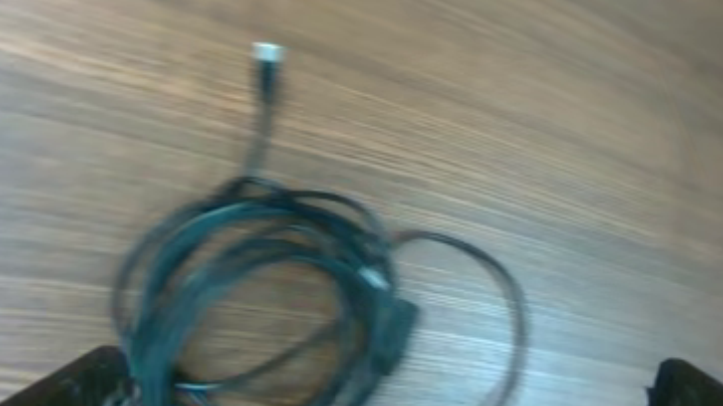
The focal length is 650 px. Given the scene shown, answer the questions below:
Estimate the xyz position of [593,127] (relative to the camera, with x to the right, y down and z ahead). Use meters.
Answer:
(0.157, -0.051, 0.431)

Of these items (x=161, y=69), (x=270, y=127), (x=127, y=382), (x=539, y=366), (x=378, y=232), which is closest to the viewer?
(x=127, y=382)

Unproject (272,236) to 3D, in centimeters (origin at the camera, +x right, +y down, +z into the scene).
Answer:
(-4.3, 1.6, 32.2)

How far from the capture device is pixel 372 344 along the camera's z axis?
0.34 m

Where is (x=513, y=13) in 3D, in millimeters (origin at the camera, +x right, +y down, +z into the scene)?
(98, -123, 409)

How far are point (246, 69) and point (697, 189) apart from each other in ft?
1.15

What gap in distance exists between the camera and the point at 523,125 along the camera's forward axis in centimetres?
40.3

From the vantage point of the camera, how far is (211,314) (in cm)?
30.6

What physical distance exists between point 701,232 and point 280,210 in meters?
0.33

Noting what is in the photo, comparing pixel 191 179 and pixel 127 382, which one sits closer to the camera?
pixel 127 382

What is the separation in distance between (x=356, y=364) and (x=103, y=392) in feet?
0.83

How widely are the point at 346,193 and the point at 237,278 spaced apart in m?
0.07

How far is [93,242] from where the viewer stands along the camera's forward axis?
287mm

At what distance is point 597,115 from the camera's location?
0.43 m

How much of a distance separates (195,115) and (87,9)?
66 mm

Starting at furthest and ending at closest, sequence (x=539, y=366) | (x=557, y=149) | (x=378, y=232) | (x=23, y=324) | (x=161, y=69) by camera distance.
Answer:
(x=557, y=149) → (x=539, y=366) → (x=378, y=232) → (x=161, y=69) → (x=23, y=324)

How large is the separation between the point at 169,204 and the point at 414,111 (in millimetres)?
144

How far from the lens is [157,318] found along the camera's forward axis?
29.5cm

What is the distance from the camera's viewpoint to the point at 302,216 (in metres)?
0.33

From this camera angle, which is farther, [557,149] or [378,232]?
[557,149]

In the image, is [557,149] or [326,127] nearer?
[326,127]

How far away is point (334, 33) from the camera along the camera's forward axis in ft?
1.15

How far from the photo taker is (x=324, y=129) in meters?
0.34
